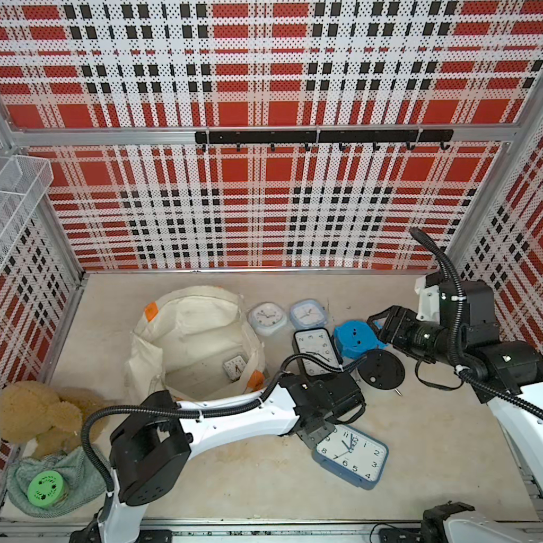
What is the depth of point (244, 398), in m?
0.54
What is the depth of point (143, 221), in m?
1.13
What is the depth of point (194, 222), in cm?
114.7
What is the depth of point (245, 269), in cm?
128.0
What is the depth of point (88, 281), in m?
1.23
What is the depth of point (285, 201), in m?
1.09
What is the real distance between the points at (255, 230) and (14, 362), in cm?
73.6
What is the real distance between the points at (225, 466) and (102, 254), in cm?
76.0
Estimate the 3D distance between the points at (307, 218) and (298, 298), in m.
0.24
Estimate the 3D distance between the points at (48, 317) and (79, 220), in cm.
29.4
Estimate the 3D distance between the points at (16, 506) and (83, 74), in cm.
91.1
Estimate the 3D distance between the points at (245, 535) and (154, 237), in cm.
83.5
